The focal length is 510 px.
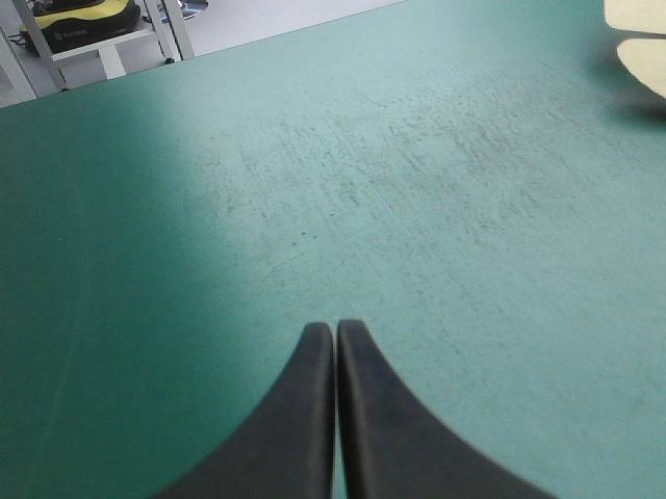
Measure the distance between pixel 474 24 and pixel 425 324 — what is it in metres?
0.481

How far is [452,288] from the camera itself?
346 mm

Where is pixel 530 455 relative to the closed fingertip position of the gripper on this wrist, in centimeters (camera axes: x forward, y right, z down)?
(13.9, 9.9, 8.4)

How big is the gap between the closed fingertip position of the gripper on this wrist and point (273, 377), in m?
0.206

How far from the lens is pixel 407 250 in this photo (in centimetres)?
37.9

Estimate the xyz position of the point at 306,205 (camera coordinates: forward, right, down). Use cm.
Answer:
(43.5, -1.9, -1.6)

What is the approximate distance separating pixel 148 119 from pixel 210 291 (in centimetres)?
30.5

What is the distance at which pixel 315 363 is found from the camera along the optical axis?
0.312ft

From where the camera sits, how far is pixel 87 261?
41.9 cm

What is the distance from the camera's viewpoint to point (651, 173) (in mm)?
406

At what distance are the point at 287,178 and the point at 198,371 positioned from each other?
0.663 ft

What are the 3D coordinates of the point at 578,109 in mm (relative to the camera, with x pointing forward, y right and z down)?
(486, 233, -107)

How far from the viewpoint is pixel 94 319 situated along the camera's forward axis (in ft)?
1.211

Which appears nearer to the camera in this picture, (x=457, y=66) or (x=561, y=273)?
(x=561, y=273)

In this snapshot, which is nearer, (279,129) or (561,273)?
(561,273)

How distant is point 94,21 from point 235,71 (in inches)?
84.11

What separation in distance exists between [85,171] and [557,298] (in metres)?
0.450

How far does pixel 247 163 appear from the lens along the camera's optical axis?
495 millimetres

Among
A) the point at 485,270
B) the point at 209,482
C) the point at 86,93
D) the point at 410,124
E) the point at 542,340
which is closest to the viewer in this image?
the point at 209,482

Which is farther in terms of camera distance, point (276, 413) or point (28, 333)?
point (28, 333)

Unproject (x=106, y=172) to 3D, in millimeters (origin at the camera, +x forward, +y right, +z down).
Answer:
(520, -223, -52)

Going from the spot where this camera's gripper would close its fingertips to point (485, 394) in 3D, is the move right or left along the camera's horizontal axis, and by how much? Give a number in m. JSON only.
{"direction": "right", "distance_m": 0.085}

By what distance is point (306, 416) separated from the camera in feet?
0.257

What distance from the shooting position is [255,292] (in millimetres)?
368

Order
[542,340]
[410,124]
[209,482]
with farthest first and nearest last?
[410,124], [542,340], [209,482]

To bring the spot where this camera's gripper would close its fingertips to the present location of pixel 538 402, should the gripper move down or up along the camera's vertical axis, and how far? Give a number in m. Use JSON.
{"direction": "down", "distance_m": 0.065}

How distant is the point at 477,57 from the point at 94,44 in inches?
92.81
